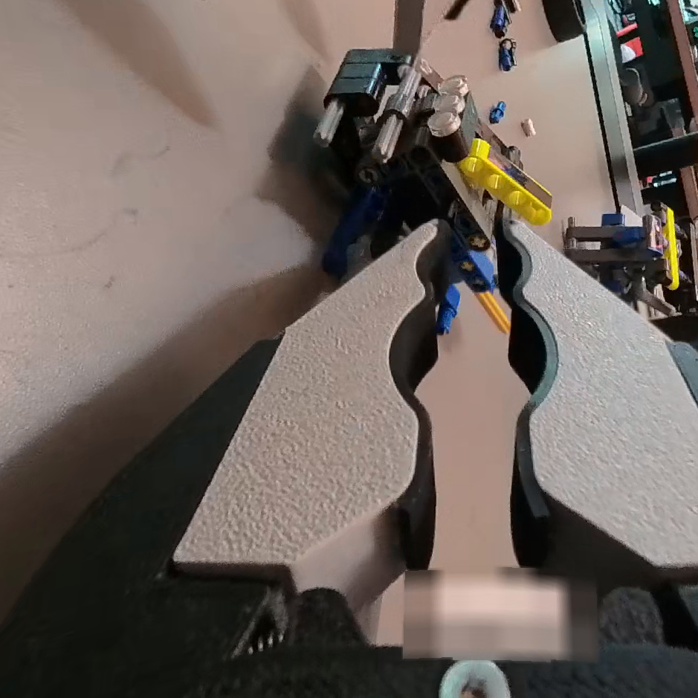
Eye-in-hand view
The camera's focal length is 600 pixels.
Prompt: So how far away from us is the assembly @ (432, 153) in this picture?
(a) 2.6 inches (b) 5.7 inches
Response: (b)

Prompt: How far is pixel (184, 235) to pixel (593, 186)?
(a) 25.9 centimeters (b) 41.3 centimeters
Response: (b)

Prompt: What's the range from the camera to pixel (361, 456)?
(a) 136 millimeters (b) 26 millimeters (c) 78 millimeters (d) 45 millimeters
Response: (c)

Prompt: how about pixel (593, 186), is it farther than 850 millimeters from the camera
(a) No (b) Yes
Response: (a)

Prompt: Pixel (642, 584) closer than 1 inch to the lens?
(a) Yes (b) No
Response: (b)

